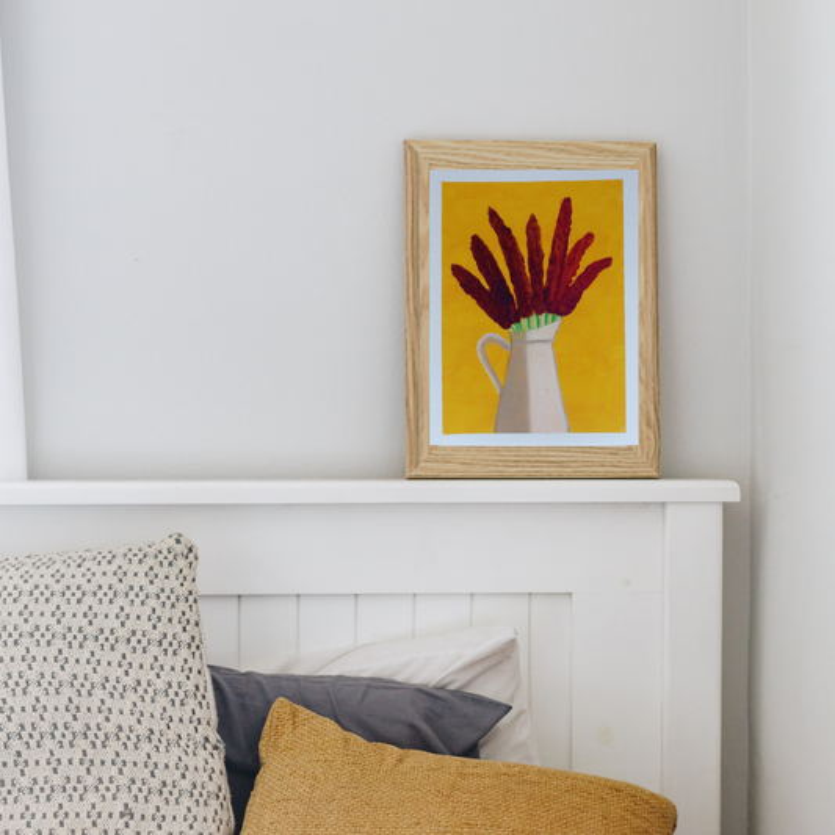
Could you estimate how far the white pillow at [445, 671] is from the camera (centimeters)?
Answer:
105.9 cm.
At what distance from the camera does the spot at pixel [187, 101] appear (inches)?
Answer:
46.4 in.
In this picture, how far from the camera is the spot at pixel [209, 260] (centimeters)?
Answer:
118.1 cm.
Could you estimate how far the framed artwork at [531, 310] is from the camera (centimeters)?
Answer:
116.4 cm.
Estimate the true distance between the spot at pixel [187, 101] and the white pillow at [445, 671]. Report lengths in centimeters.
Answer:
73.2 cm.
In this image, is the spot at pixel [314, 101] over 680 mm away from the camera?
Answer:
Yes.
